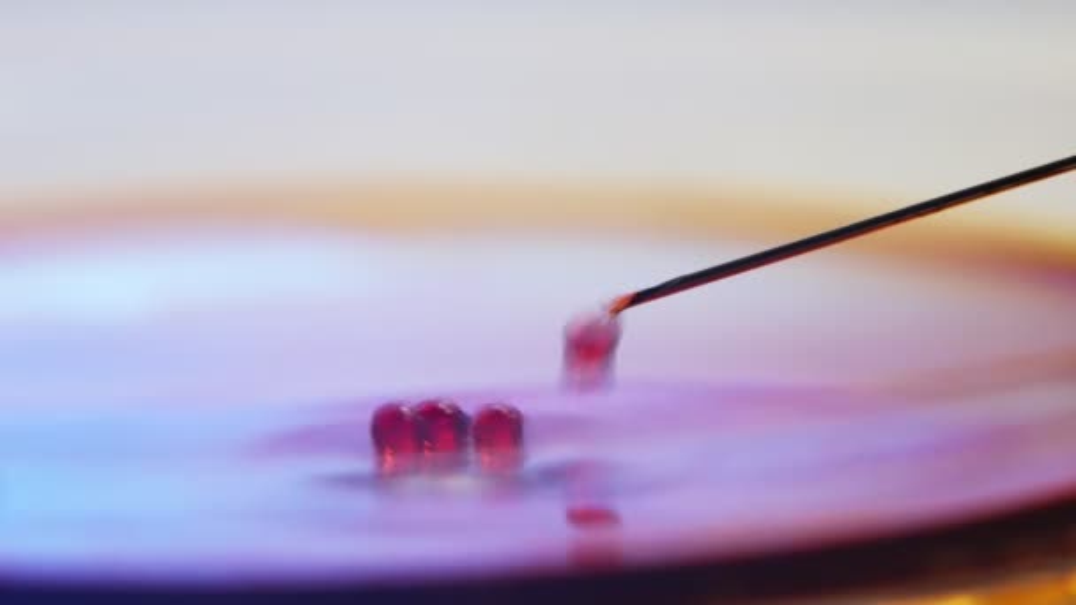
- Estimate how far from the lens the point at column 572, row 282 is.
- 17.6 centimeters
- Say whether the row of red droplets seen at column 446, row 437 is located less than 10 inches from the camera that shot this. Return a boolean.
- true
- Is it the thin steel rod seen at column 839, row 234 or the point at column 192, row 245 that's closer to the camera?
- the thin steel rod seen at column 839, row 234
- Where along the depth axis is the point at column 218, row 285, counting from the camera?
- 17.3 centimeters
